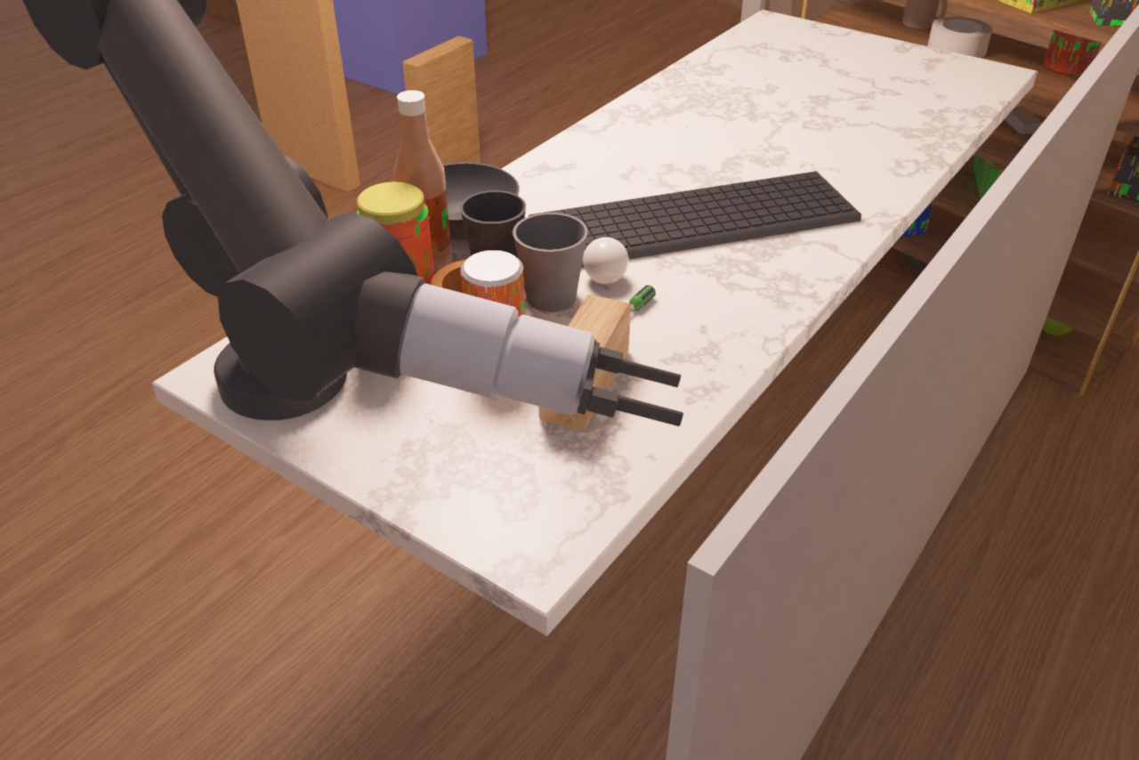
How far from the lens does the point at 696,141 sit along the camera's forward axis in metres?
1.553

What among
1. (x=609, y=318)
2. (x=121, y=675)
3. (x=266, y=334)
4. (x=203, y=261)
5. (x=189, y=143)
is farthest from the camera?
(x=121, y=675)

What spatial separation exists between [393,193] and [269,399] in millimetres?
276

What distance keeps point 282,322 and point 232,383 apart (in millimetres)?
364

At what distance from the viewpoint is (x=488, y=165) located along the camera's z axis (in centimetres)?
137.2

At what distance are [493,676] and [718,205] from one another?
77.7 cm

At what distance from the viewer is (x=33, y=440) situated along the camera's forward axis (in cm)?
193.2

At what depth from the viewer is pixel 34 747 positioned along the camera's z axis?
1431 mm

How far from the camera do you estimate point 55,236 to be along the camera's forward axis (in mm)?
2520

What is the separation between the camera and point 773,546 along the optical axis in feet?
2.579

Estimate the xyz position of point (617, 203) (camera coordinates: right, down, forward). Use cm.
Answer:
(6.6, -24.2, 136.9)

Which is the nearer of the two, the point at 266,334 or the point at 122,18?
the point at 266,334

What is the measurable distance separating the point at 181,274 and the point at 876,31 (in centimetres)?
166.7

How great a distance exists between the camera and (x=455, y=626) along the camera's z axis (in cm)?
159.4

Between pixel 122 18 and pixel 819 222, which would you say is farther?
pixel 819 222

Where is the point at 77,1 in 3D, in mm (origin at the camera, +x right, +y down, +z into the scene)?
(-409, -315, 832)

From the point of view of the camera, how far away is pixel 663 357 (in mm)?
1131
